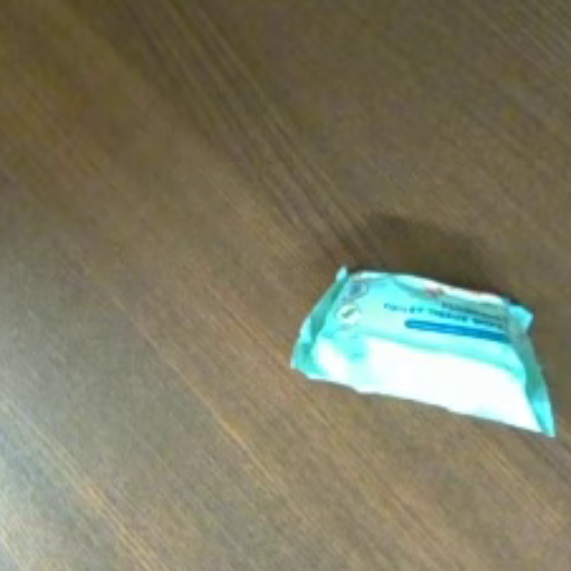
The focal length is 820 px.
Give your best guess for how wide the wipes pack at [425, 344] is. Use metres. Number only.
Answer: 0.060
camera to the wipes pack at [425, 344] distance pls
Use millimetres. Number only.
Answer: 388
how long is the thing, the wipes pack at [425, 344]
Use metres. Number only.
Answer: 0.115
